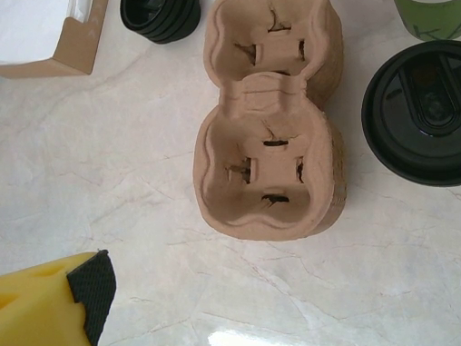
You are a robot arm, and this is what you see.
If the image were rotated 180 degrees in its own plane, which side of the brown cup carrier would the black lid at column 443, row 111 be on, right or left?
left
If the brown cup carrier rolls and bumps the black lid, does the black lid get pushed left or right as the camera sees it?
right
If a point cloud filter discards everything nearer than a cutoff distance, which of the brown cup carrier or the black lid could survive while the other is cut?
the brown cup carrier
